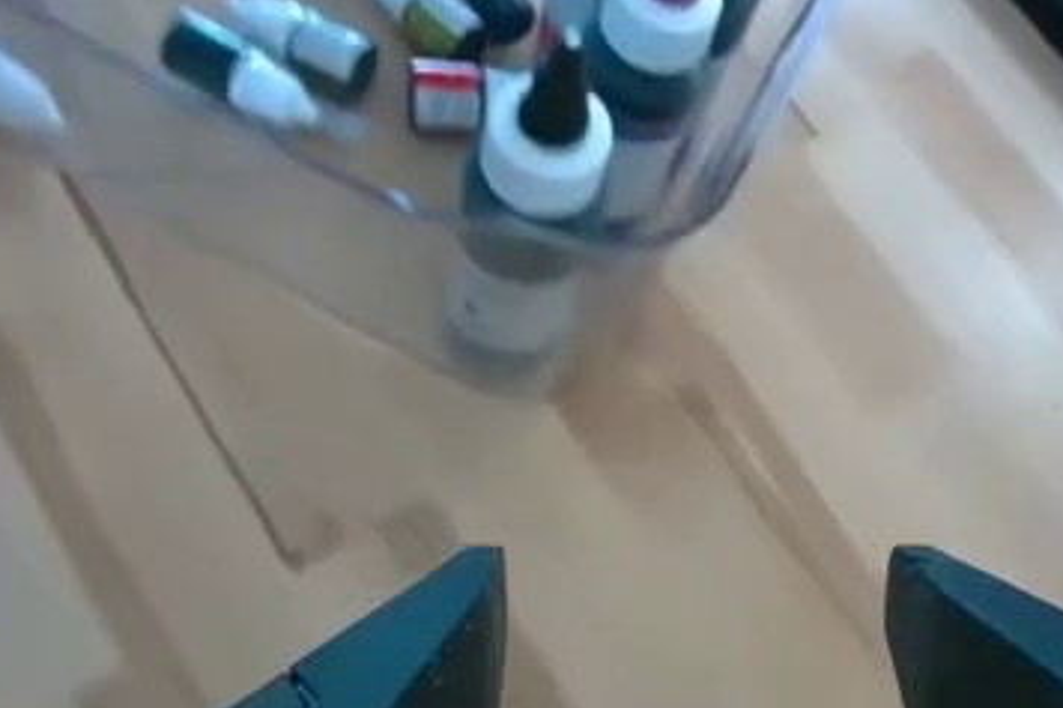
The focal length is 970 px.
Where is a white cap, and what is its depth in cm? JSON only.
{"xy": [544, 180], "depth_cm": 20.3}
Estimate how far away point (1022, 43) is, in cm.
39.8
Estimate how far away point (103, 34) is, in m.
0.30
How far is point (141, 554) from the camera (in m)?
0.25
